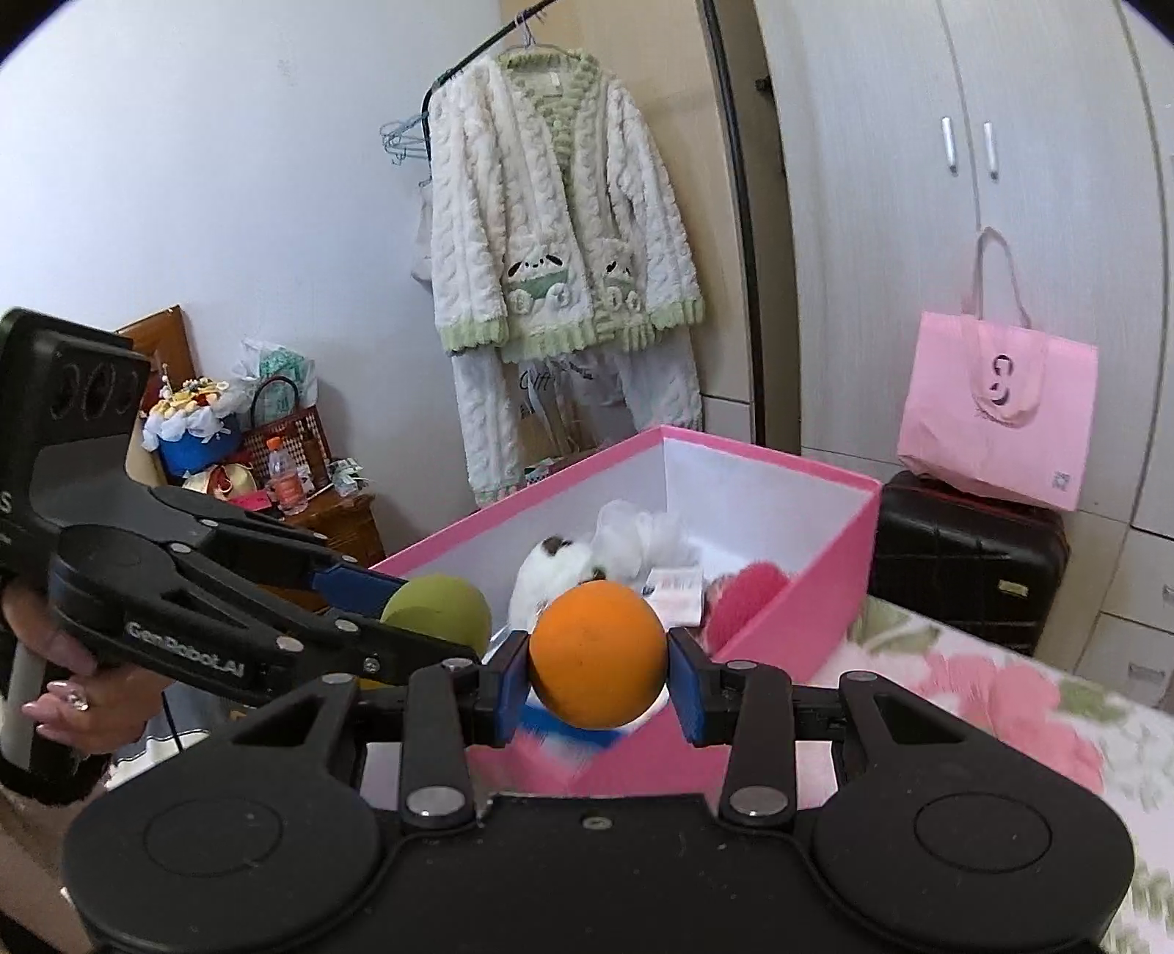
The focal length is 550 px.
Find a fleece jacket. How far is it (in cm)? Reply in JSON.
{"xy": [557, 220], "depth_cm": 89.3}
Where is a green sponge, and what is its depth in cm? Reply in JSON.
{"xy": [439, 608], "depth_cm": 17.5}
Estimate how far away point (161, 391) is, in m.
0.95
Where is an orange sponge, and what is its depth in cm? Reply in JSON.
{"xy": [598, 654], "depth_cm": 12.8}
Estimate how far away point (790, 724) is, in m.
0.07
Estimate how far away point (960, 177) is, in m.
0.59
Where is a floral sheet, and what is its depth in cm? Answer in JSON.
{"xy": [1026, 720], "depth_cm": 25.3}
